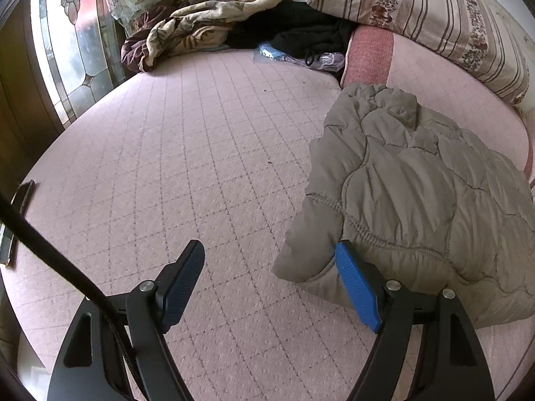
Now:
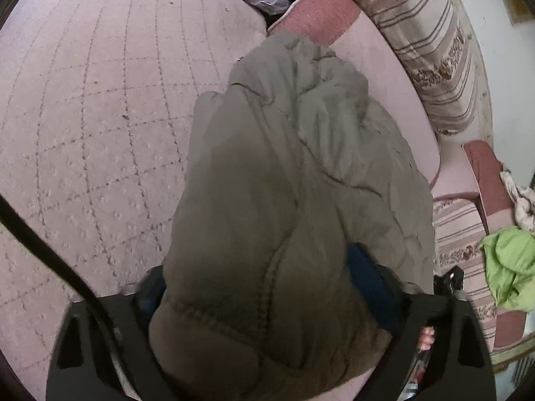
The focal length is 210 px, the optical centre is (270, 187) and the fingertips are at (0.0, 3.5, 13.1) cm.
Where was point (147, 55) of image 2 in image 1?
[268, 128]
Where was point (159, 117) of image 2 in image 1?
[290, 159]
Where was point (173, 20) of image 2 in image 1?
[272, 101]
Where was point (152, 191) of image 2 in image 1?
[294, 196]
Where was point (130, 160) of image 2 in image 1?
[279, 182]
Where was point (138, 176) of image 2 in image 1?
[285, 189]
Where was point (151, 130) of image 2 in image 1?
[287, 167]
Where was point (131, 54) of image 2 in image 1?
[258, 128]
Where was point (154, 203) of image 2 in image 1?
[297, 202]
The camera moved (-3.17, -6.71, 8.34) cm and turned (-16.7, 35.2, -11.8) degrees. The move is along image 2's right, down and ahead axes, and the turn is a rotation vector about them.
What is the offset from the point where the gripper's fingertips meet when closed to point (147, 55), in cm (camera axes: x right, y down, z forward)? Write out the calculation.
Same point in image 1: (268, 128)
Lens distortion: too large to triangulate
Depth ≈ 13.6 cm
Right of the camera ≈ -10.9 cm
Down from the camera ≈ -11.7 cm
Offset = (right, down, depth) − fingertips = (-10.9, -11.7, 13.6) − (0.0, 3.5, 13.1) = (-10.9, -15.2, 0.5) cm
Is that point where the fingertips would close? no
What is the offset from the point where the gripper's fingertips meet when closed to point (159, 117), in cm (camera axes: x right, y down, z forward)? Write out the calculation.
Same point in image 1: (290, 159)
Lens distortion: too large to triangulate
Depth ≈ 13.5 cm
Right of the camera ≈ -8.3 cm
Down from the camera ≈ -5.2 cm
Offset = (right, down, depth) − fingertips = (-8.3, -5.2, 13.5) − (0.0, 3.5, 13.1) = (-8.3, -8.7, 0.4) cm
Is that point where the fingertips would close? no
